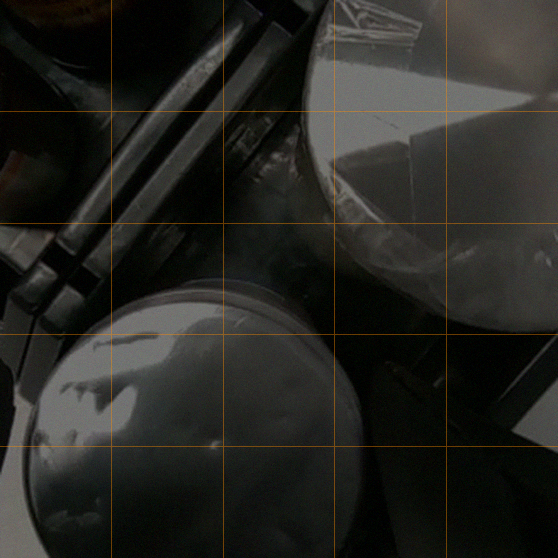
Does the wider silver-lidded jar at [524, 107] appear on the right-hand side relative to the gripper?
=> Yes.
